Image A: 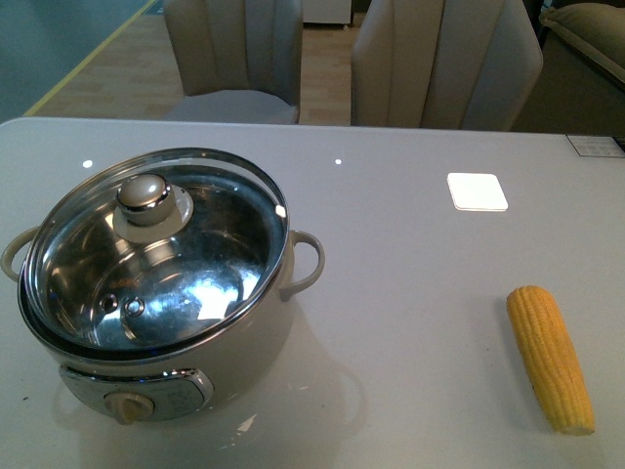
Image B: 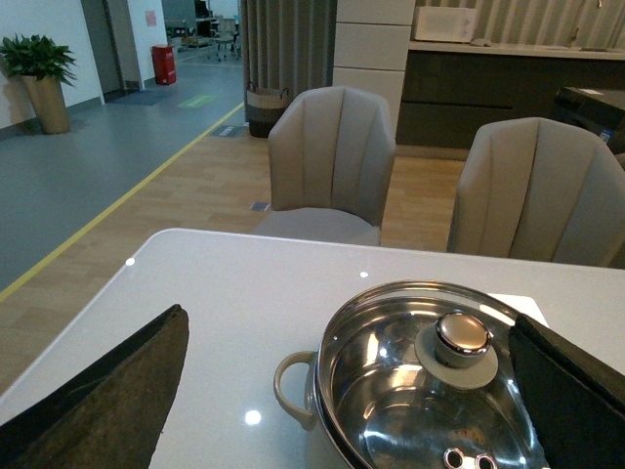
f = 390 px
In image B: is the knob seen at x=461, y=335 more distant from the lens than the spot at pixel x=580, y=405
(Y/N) Y
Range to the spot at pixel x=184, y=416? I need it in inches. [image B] 18.3
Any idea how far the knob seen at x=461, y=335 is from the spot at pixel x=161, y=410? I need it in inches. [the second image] 11.4
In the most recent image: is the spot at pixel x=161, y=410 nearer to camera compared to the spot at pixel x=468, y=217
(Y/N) Y
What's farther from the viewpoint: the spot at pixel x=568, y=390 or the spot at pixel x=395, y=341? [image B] spot at pixel x=395, y=341
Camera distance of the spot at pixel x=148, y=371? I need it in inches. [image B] 3.1
